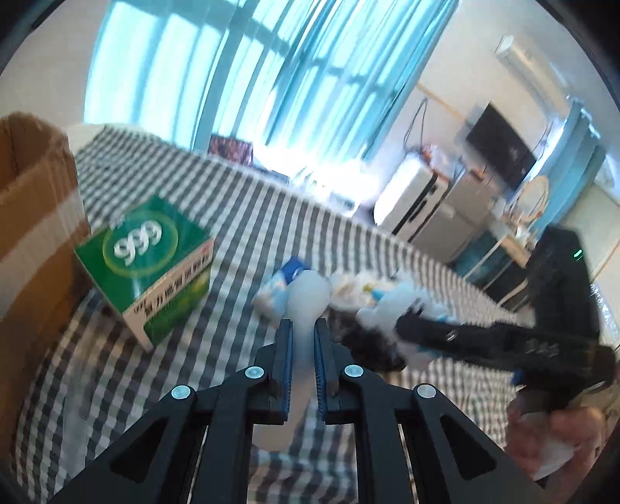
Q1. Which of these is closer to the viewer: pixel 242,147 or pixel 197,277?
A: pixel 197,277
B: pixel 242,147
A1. A

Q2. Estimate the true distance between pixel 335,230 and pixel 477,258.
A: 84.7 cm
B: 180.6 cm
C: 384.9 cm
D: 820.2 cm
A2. B

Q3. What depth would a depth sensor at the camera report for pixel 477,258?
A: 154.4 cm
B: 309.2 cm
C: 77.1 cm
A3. A

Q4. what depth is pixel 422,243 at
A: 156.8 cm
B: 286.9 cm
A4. A

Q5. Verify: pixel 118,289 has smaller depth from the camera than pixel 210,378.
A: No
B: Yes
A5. B

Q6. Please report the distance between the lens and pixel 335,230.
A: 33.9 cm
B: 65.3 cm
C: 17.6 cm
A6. A

